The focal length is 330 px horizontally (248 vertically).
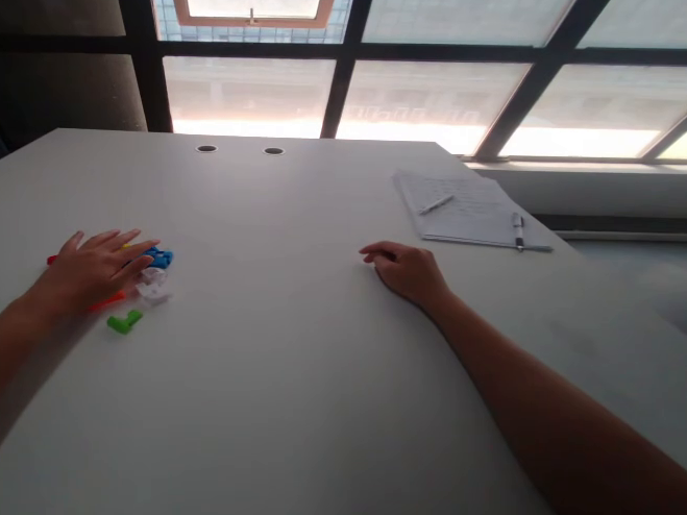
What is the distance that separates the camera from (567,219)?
7.803ft

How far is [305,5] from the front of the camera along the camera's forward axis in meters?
1.29

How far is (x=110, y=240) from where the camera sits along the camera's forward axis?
15.00 inches

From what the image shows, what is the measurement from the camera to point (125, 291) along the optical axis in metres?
0.39

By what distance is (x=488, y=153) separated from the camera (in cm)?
191.6

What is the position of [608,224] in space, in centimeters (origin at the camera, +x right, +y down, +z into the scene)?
(148.0, -30.1, 244.6)

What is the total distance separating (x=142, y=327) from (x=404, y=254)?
0.37 meters

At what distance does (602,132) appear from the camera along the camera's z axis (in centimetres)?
203.6

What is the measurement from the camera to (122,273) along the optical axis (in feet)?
1.19

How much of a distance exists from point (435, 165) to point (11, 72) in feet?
5.82

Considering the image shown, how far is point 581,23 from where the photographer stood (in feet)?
4.41

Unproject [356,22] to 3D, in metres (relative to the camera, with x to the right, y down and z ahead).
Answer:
(0.069, -1.162, 1.103)

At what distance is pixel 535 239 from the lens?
0.70 meters

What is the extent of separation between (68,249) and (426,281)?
0.48 m

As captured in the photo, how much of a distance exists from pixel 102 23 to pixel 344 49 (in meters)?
0.95

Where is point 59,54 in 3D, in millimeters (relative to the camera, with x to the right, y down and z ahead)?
(-1144, -1107, 913)
